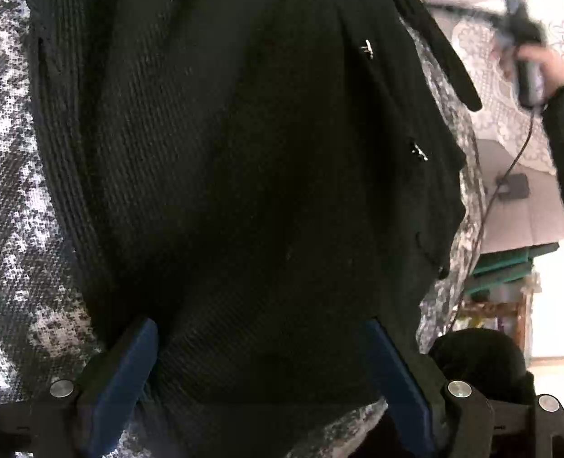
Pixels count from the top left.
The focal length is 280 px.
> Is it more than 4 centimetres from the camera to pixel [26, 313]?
yes
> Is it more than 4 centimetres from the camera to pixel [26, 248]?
yes
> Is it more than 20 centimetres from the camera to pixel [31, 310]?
no
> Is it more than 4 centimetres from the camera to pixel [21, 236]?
yes
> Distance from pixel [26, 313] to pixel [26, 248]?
about 2.6 centimetres
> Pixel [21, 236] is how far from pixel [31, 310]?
about 2.9 centimetres
